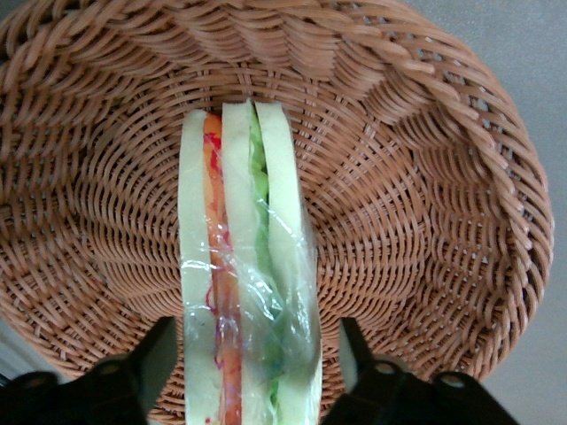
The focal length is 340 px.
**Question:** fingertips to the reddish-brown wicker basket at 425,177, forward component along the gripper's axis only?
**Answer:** 2.7 centimetres.

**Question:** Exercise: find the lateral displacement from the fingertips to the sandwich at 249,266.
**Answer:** Left 0.2 centimetres.

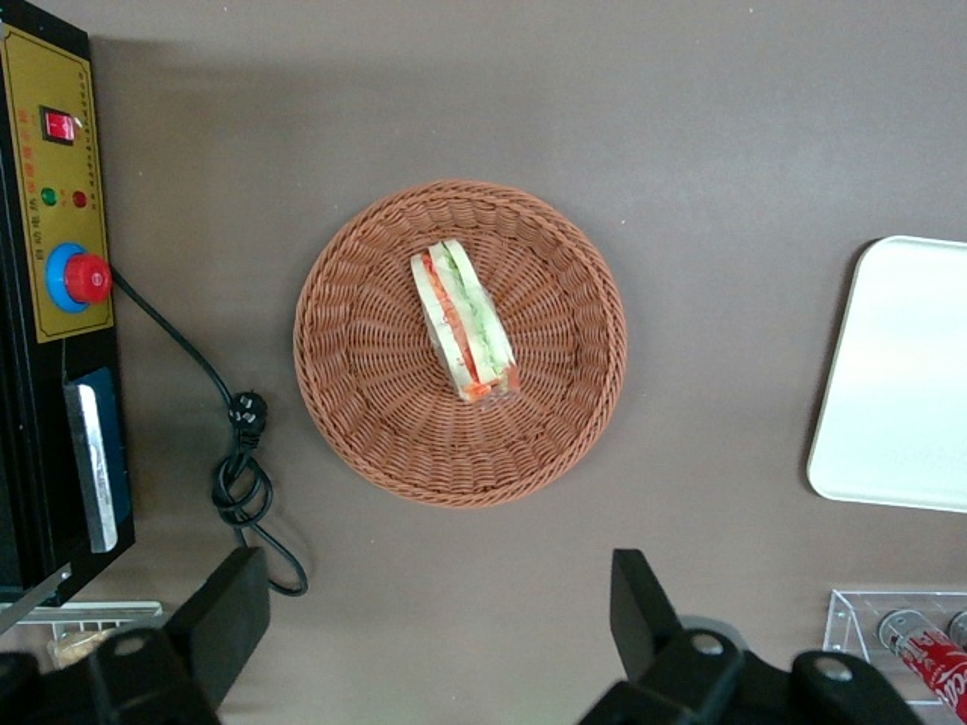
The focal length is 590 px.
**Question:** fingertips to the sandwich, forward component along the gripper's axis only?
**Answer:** 31.5 centimetres.

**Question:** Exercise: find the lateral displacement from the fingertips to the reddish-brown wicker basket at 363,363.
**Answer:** Left 10.4 centimetres.

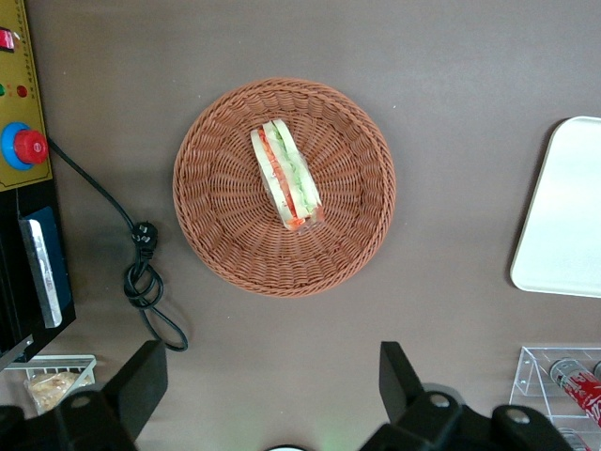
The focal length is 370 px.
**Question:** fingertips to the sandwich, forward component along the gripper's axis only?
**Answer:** 28.2 centimetres.

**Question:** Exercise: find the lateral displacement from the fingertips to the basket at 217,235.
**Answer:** Left 11.0 centimetres.

